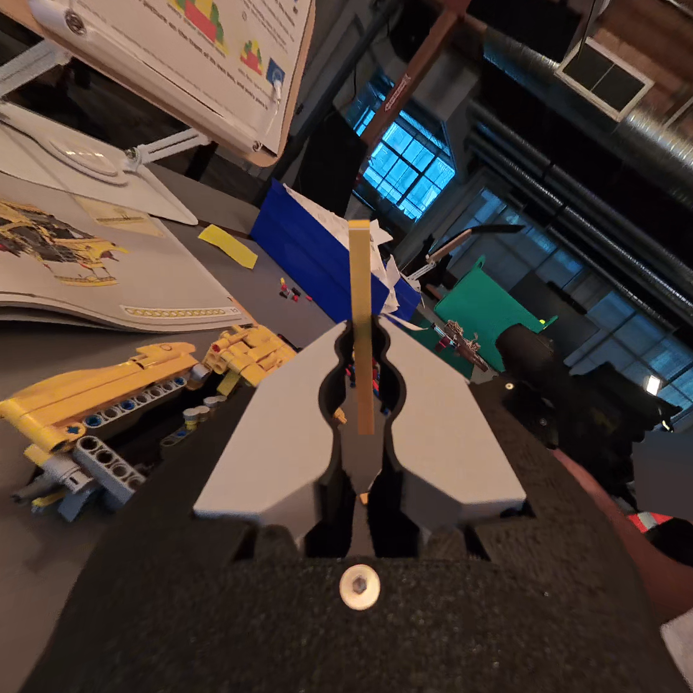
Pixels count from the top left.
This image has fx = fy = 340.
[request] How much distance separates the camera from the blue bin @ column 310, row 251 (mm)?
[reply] 554
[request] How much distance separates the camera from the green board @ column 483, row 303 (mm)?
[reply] 1365
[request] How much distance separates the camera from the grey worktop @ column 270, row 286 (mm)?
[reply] 497
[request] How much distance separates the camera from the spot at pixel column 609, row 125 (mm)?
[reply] 2749
